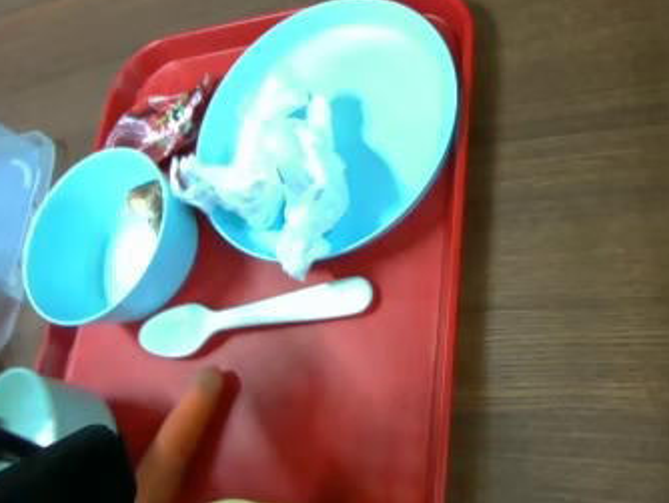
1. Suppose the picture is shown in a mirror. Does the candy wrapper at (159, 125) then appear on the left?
no
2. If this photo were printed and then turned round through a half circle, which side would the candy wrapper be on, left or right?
right
